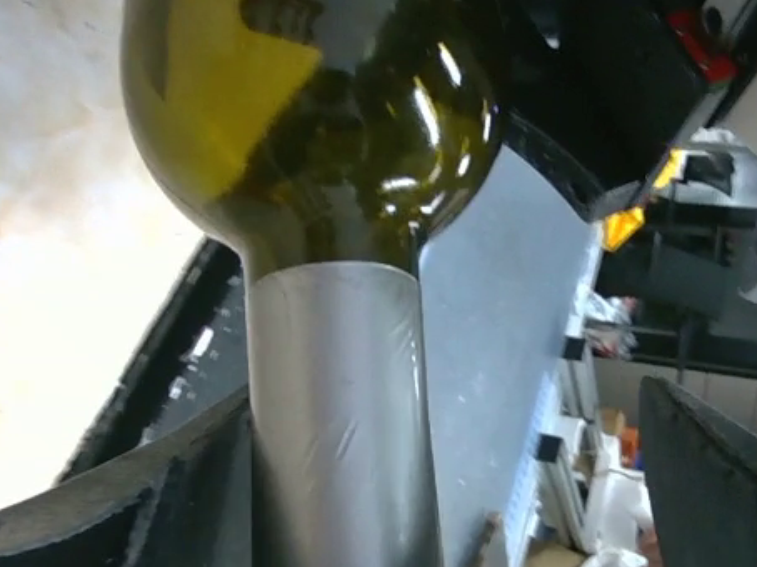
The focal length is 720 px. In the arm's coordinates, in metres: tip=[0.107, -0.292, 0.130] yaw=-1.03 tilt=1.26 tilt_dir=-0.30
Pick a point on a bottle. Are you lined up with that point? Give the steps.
Bottle: at (314, 107)
Where the gripper would land if lowered straight down: (40, 336)
Error right in the image ~ -0.037 m (measured in the arm's xy plane; from this camera angle, the point appears right of the landing spot)
Error up in the image ~ 0.055 m
Image right, in the arm's axes = (cos(yaw), sin(yaw)) = (cos(-1.03), sin(-1.03)) = (0.515, -0.857)
Image up, in the arm's axes = (-sin(yaw), cos(yaw)) = (0.857, 0.515)
Move = error right * image right + error up * image up = -0.037 * (0.515, -0.857) + 0.055 * (0.857, 0.515) = (0.028, 0.060) m
Target = tip + move = (0.107, -0.292) + (0.028, 0.060) = (0.135, -0.232) m
Distance to move = sqrt(0.028**2 + 0.060**2) = 0.066 m
Lined up (within 0.02 m)? 0.066 >= 0.02, so no
